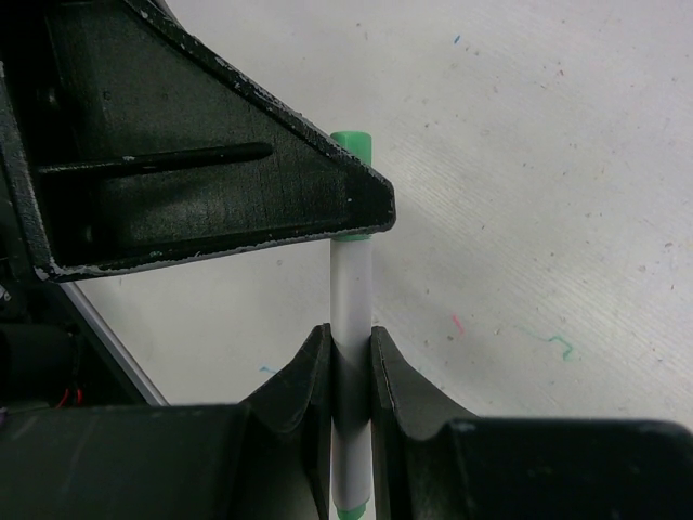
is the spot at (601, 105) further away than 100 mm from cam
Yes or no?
Yes
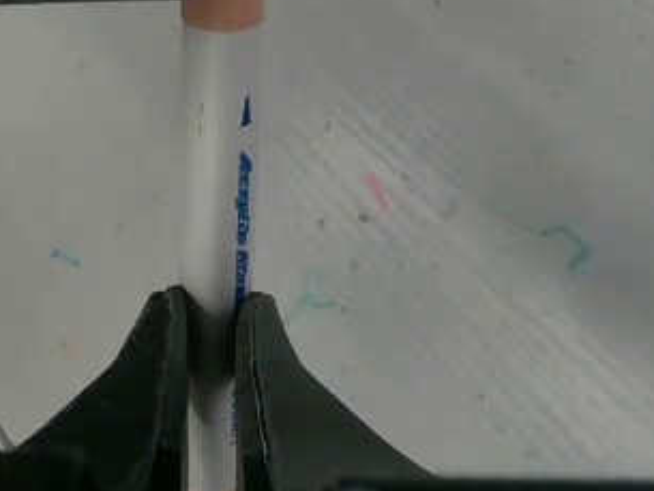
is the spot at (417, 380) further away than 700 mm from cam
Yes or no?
No
